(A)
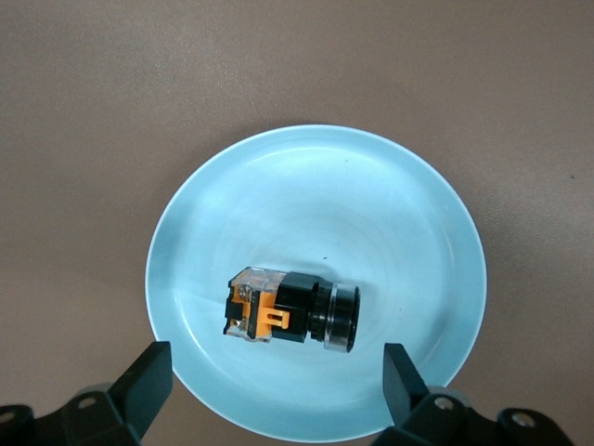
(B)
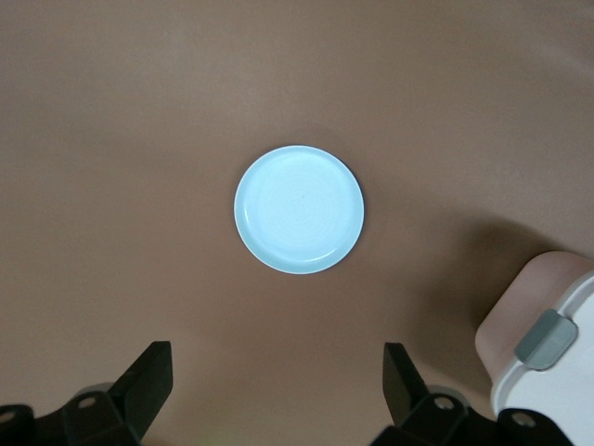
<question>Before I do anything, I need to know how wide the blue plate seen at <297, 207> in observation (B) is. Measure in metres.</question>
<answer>0.188</answer>
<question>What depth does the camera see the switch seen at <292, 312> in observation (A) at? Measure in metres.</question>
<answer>0.179</answer>
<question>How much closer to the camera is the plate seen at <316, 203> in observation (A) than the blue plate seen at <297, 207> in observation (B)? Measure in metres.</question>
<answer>0.327</answer>
